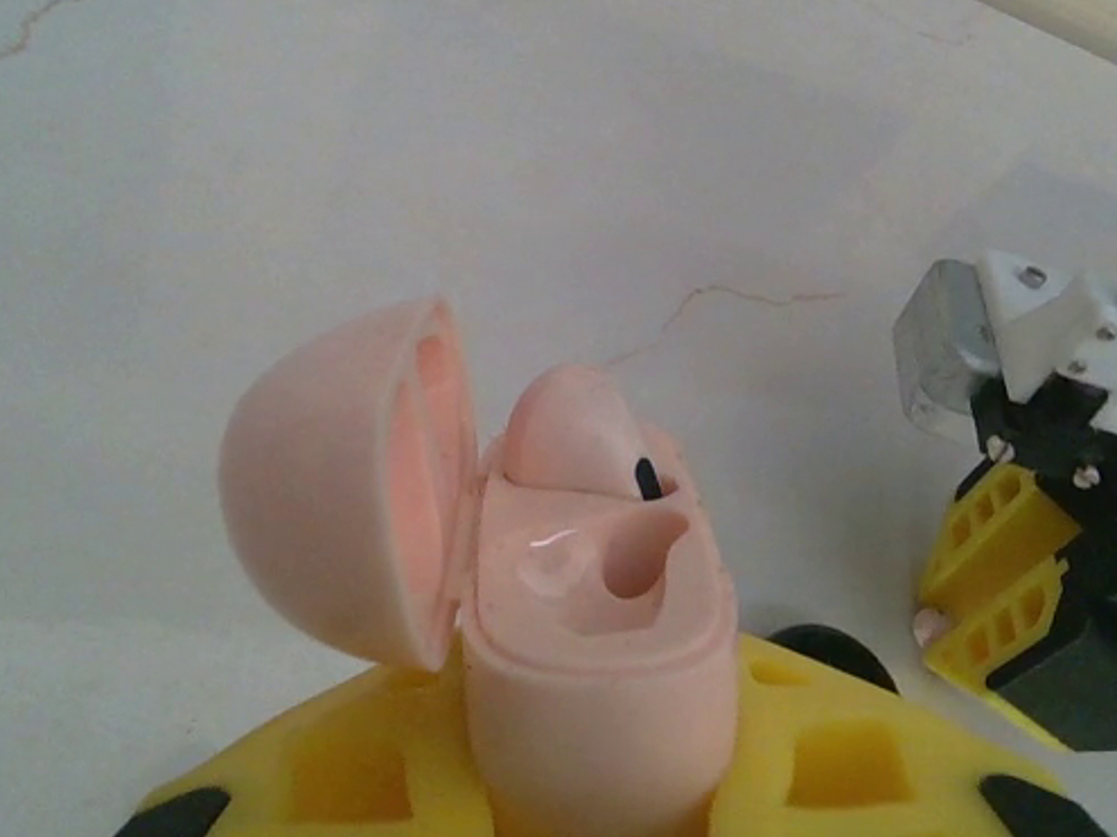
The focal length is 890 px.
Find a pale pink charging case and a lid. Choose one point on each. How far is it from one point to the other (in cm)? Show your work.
Pale pink charging case: pixel (375, 529), depth ≈ 6.1 cm
Lid: pixel (350, 454), depth ≈ 6.1 cm
Offset in the image plane ≈ 0.5 cm
Depth offset = 6.1 - 6.1 = 0.0 cm
Distance = √(offset in the image plane² + depth offset²) = √(0.5² + 0.0²) = 0.5 cm
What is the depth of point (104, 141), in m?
0.233
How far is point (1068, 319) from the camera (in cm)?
16.7
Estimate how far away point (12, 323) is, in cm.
19.9
